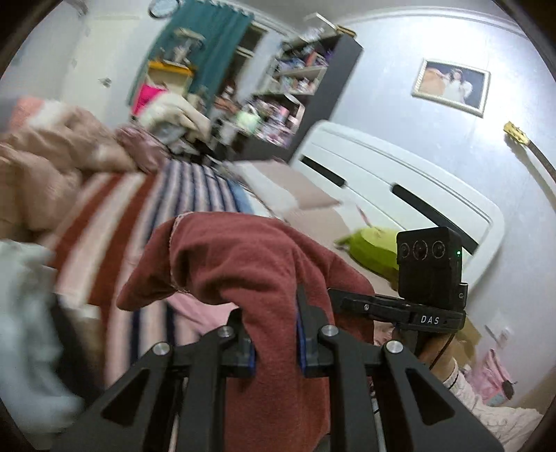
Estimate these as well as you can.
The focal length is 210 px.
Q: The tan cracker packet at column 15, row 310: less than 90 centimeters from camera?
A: This image doesn't seem to have a tan cracker packet in it.
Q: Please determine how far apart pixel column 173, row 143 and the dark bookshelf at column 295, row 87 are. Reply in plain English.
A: The distance separating pixel column 173, row 143 and the dark bookshelf at column 295, row 87 is roughly 123.7 centimeters.
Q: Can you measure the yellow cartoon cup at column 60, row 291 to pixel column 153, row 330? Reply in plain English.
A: I don't see the yellow cartoon cup anywhere in the frame.
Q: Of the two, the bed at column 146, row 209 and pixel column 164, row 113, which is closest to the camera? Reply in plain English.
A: Comparing the bed at column 146, row 209 and pixel column 164, row 113, the smaller distance from the camera belongs to the bed at column 146, row 209.
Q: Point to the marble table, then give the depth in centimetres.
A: The camera can't see the marble table from here.
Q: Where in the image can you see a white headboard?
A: column 399, row 195
